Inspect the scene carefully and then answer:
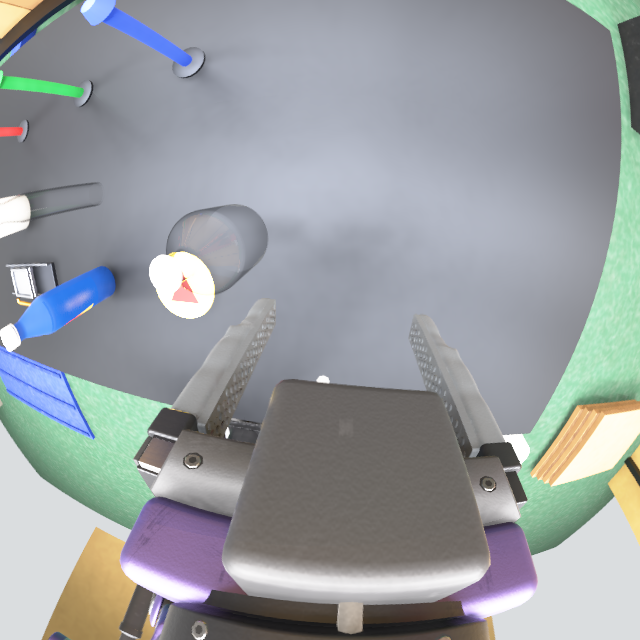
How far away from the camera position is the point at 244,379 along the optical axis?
0.373 ft

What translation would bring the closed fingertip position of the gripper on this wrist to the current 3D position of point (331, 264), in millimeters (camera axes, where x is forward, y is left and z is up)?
(195, -1, 70)

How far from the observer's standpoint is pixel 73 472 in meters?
2.675

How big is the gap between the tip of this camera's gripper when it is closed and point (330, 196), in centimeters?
21.7

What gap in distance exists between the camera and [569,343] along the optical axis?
1.242 feet

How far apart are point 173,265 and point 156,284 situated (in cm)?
2.5

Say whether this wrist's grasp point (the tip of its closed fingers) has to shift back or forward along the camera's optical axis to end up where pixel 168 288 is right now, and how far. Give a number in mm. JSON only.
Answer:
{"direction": "forward", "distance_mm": 40}

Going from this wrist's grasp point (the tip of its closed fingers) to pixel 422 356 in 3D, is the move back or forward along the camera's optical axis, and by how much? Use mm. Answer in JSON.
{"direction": "back", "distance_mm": 32}

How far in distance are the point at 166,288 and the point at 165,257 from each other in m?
0.026

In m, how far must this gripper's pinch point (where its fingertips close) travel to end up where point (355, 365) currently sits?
0.269

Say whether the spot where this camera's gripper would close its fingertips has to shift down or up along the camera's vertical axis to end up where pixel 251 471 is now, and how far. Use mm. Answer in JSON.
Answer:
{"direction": "down", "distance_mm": 20}

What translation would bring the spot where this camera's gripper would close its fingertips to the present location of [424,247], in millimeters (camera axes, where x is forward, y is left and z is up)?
(175, -119, 92)

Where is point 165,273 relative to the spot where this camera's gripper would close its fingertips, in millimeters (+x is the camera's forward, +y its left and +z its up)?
(35, 136, 36)

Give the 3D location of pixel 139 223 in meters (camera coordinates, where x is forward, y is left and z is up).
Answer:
(0.354, 0.269, 0.144)

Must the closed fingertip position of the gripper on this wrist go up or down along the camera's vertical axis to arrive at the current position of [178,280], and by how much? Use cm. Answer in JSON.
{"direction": "up", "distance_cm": 3.0}

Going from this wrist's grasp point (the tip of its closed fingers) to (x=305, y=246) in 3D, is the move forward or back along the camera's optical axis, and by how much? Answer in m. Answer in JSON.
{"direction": "forward", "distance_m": 0.188}

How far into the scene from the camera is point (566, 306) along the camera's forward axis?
35.2cm

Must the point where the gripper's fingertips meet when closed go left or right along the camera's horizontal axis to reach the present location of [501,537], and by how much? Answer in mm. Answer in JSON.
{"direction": "right", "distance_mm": 22}

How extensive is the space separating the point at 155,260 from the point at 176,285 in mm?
27

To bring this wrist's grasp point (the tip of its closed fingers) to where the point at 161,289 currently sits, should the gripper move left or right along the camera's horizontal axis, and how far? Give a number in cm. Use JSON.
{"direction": "left", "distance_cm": 14.3}
